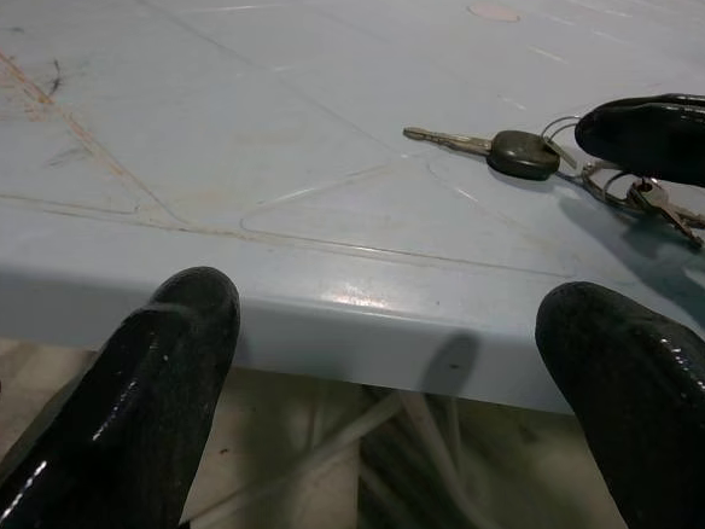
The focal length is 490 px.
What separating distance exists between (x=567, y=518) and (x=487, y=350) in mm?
839

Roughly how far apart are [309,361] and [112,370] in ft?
0.387

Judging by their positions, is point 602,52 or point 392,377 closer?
point 392,377

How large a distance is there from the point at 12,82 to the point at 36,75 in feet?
0.041

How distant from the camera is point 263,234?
0.602 ft

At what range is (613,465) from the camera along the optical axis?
0.076 m

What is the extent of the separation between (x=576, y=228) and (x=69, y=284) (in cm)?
20.1

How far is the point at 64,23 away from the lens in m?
0.302

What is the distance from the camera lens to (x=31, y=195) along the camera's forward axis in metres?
0.182

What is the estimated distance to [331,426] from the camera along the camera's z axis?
0.891 metres

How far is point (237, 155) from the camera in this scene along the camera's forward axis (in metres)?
0.219

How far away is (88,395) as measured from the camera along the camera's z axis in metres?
0.060

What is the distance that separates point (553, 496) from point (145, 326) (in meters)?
0.956

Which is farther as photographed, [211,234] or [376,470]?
[376,470]

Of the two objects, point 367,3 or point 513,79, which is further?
point 367,3

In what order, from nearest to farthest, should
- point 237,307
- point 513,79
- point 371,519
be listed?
point 237,307 < point 513,79 < point 371,519

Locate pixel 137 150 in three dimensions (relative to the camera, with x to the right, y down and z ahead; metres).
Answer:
(-0.094, -0.050, 0.212)

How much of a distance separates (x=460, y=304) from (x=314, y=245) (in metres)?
0.057

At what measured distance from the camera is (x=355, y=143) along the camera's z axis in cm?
24.1

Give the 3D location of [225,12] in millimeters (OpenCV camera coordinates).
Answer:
(-94, -185, 356)

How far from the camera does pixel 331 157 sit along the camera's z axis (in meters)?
0.229

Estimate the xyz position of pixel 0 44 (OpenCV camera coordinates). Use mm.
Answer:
(-194, -122, 269)

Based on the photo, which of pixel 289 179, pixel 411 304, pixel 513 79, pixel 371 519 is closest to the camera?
pixel 411 304
